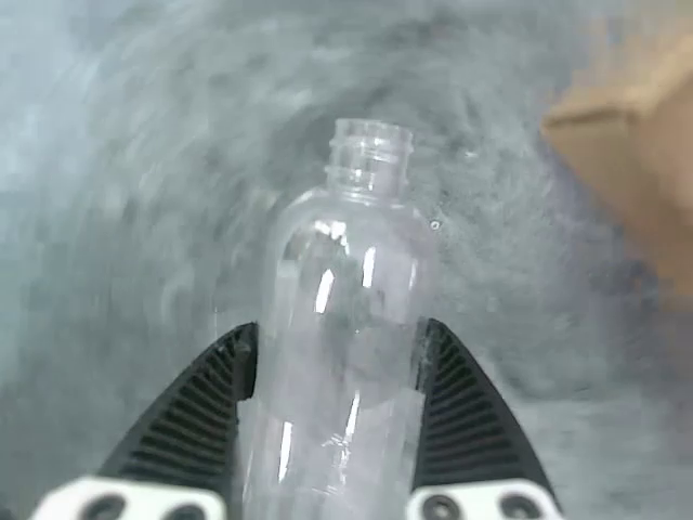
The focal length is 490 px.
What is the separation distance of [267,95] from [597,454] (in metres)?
0.169

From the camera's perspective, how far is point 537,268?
0.543 feet

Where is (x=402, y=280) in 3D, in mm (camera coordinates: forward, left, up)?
(145, -14, -6)

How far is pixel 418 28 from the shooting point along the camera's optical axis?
15.3 centimetres

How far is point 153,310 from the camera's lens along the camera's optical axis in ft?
0.559

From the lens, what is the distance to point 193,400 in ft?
0.328

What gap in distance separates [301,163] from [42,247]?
9.4cm

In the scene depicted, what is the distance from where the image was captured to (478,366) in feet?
0.369

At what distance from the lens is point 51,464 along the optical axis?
18.1cm

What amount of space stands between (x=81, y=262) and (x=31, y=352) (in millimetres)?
39

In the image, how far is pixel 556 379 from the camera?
0.564ft

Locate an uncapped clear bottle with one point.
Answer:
(349, 272)

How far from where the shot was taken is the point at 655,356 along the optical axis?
0.553ft

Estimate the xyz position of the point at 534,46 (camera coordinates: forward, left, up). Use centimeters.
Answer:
(15.3, -5.5, 6.7)

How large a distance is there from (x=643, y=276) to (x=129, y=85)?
18.1 cm
